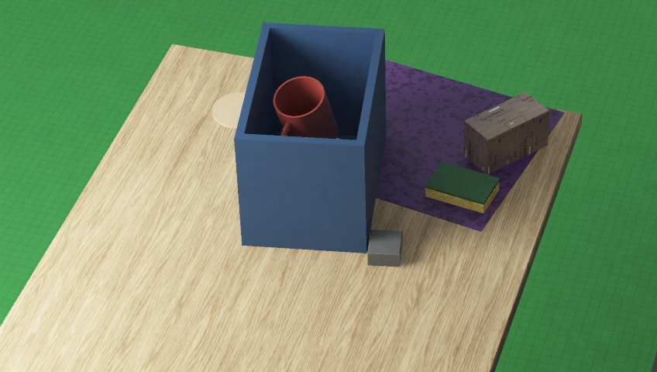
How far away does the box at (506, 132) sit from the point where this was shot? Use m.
Around 3.46 m.

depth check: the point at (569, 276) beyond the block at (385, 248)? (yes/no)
Yes.

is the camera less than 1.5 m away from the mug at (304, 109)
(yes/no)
No.

